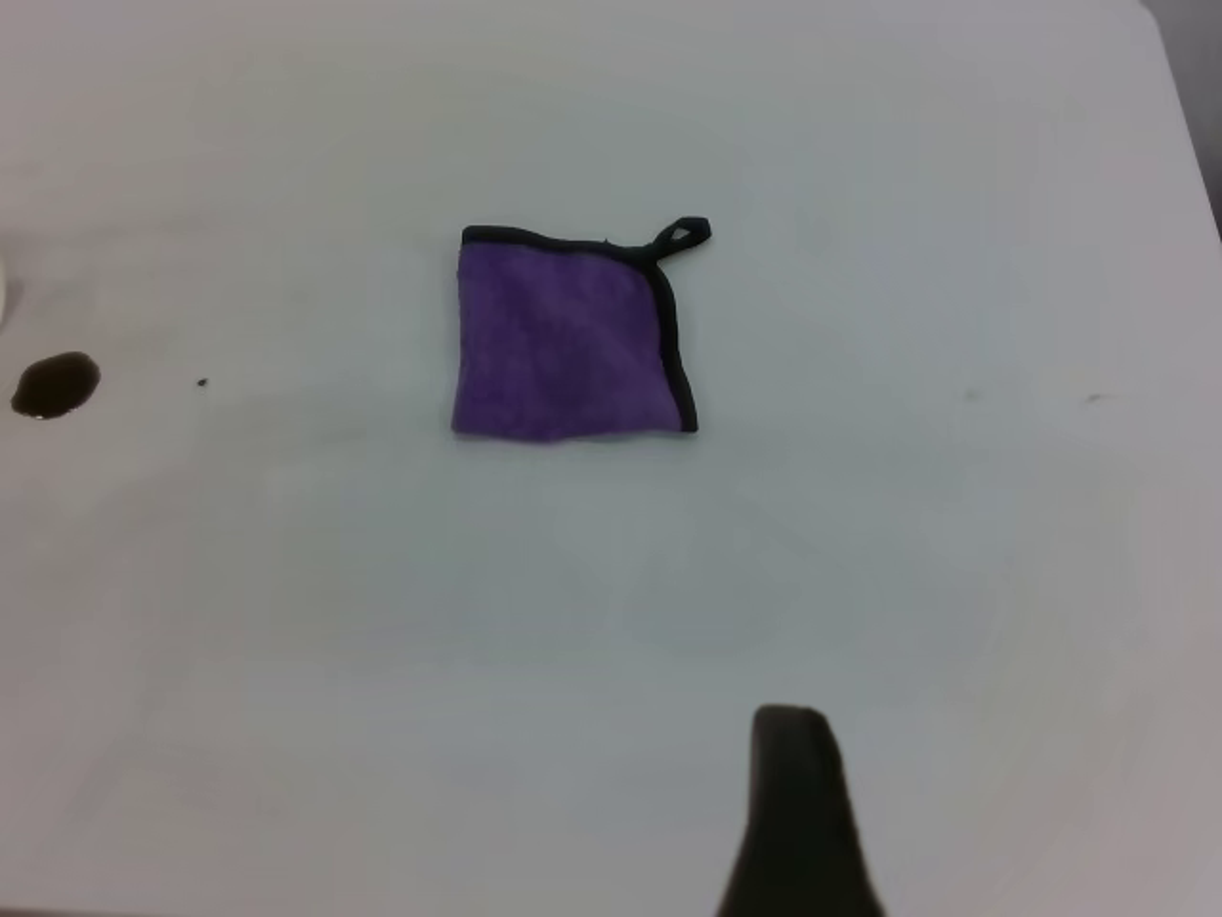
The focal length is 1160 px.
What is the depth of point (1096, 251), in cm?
61.4
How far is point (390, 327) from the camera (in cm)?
58.3
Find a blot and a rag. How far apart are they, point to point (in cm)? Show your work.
Blot: at (54, 384), depth: about 56.2 cm
Rag: at (569, 333), depth: about 56.8 cm
Gap across the image: about 24.8 cm
Depth gap = 56.8 - 56.2 = 0.6 cm
Distance = sqrt(gap across the image^2 + depth gap^2) = sqrt(24.8^2 + 0.6^2) = 24.8 cm
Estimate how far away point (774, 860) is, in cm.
9.4
